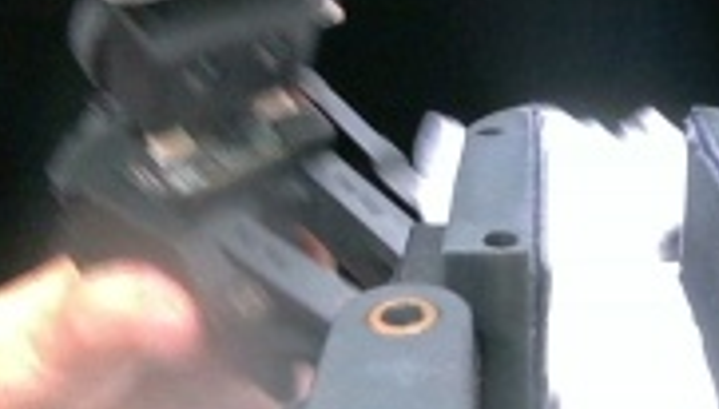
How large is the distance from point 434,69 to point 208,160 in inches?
53.43

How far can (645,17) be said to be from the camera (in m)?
1.59

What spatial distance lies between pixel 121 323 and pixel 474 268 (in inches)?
5.95

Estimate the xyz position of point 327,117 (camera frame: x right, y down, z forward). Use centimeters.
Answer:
(-0.7, -2.3, 23.3)

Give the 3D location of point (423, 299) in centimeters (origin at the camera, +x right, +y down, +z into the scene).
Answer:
(0.6, 0.8, 7.3)

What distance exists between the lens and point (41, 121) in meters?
1.41

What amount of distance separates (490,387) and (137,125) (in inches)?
6.24

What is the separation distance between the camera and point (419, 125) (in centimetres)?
159.1

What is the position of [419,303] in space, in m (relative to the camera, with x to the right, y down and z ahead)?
(0.005, 0.008, 0.072)

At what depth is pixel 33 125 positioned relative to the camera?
140.4 cm

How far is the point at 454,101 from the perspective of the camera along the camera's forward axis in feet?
5.21

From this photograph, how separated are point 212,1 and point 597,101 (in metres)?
1.56

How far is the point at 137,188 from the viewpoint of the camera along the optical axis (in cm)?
21.3

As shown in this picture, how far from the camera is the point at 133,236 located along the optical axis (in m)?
0.21

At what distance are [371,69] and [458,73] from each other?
164 mm

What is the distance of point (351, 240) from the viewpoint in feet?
0.73

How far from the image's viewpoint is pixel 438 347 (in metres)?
0.07

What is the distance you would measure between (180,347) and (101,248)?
0.03 m
